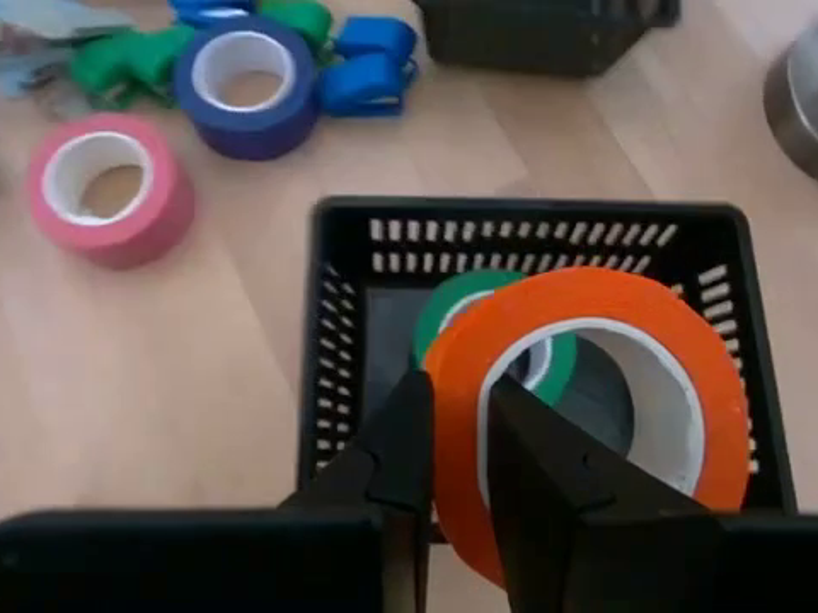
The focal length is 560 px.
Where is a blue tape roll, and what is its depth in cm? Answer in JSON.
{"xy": [251, 133], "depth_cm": 23.4}
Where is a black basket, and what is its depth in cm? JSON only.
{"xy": [558, 36], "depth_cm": 23.8}
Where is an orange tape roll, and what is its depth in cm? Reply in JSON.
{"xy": [663, 346], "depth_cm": 10.4}
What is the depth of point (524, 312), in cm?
10.0
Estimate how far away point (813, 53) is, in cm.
26.7
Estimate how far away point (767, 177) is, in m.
0.263
